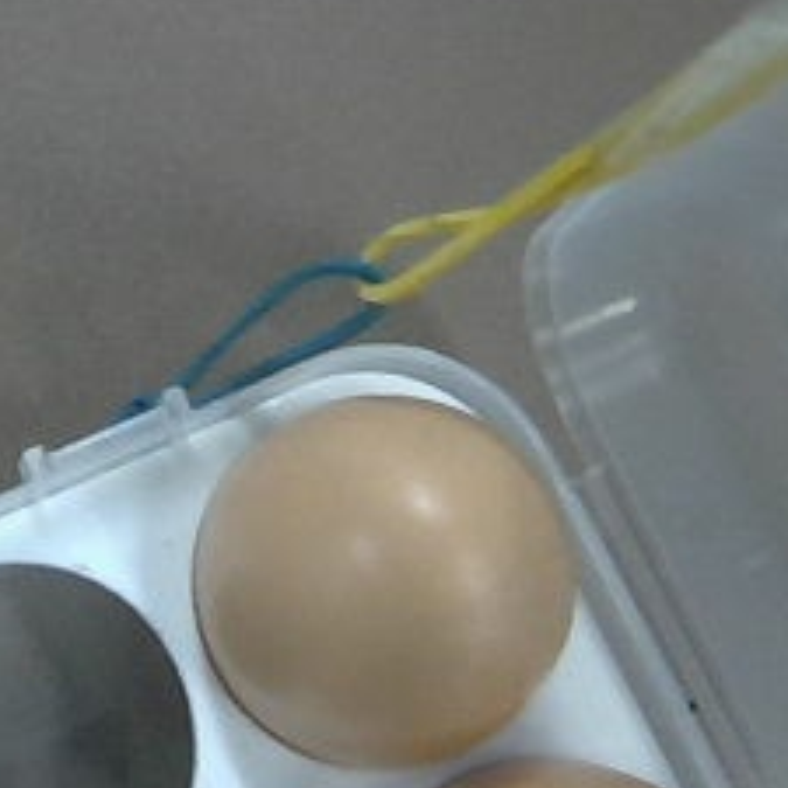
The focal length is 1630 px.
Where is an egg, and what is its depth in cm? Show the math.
Position in the image: (386, 562)
Opposite edges: (250, 450), (512, 712)
Apparent span = sqrt((512 - 250)^2 + (712 - 450)^2) = 371 px
Physical span: about 4.1 cm
Distance from the camera = focal length * physical span / apparent span = 1630 * 4.1 / 371 = 18.0 cm
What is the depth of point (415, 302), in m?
0.247
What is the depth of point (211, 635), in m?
0.191
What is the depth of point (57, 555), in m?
0.194
